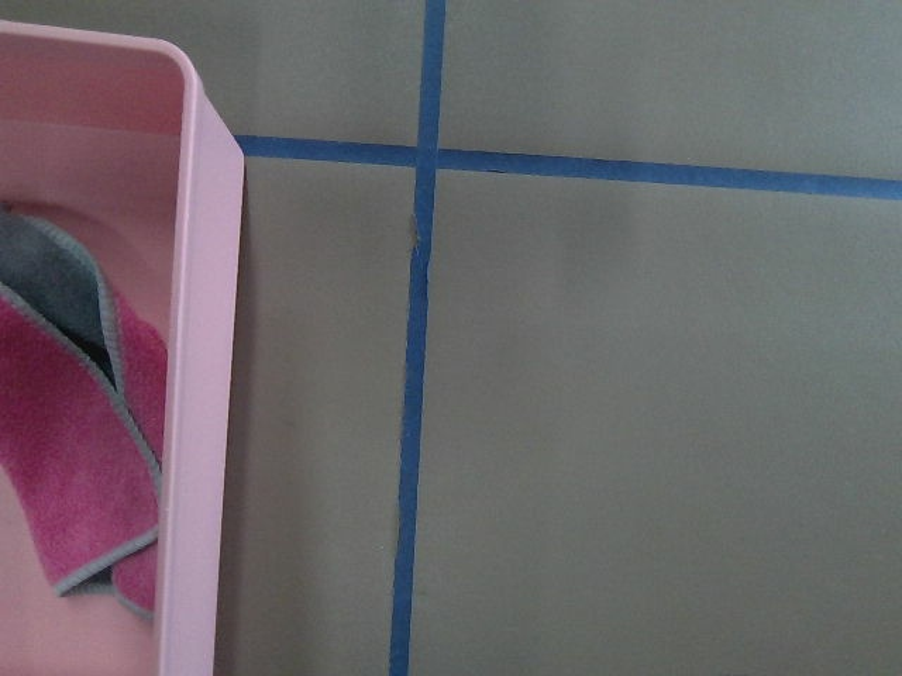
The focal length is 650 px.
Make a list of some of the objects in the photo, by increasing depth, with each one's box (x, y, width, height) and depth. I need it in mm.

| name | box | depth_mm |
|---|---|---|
| pink and gray cloth | [0, 208, 166, 409] | 307 |
| pink plastic bin | [0, 21, 244, 655] | 322 |

